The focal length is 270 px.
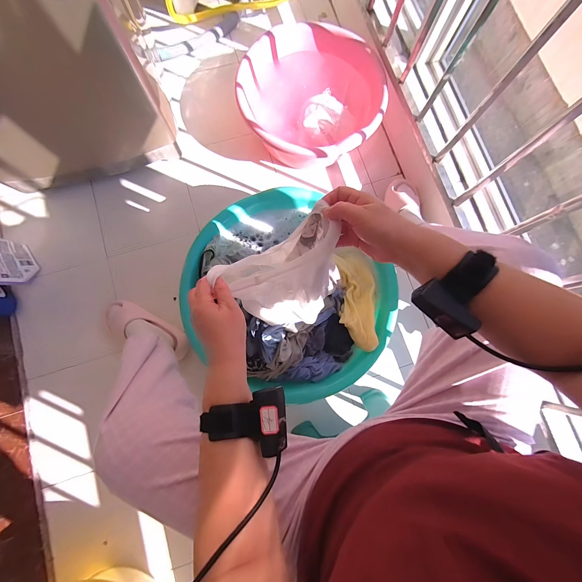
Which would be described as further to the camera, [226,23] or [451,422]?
[226,23]

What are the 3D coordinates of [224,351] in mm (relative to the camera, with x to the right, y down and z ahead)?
(-81, 73, 333)

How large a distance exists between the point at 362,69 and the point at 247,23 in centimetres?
53.7

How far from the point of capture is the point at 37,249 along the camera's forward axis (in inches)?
34.03

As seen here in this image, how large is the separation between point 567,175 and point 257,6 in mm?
1248

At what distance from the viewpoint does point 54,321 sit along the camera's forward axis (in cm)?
82.8

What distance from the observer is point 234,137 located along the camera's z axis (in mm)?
940

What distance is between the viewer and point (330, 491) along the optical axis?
349 mm

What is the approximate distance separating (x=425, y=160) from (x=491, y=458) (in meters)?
0.76

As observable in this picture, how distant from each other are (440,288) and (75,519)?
106.7 cm

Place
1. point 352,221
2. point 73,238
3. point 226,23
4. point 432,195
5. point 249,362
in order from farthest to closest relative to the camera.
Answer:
point 226,23 → point 73,238 → point 432,195 → point 249,362 → point 352,221

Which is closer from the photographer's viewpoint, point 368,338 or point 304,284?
point 304,284

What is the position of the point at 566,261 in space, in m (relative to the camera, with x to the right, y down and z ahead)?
(0.937, -0.101, 0.933)

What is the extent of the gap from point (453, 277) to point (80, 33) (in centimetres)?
77.8

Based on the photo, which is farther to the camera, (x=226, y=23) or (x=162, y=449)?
(x=226, y=23)

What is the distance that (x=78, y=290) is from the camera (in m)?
0.84

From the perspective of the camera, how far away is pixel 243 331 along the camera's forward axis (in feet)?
1.17

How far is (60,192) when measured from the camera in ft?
2.90

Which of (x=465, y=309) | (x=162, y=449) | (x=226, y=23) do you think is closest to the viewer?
(x=465, y=309)

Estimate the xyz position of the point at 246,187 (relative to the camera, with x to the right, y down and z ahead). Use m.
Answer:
(-0.147, -0.344, 0.909)

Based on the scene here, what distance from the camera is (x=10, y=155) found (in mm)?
718

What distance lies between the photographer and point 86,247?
0.88 meters

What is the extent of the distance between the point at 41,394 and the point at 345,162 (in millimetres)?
1179
